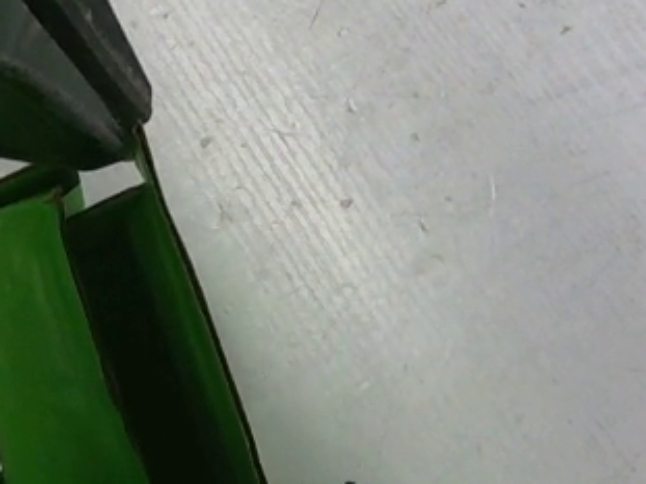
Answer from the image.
Please estimate how far the surface at (352, 395) lies from the surface at (485, 302).
1.6 inches
The surface at (615, 194) and the surface at (472, 379): distance?
It's about 2.3 inches.
I want to know how far the surface at (615, 194) is from the camera.
The depth is 8.6 inches.
What distance separates the surface at (366, 422) from the camera?
About 8.1 inches from the camera.
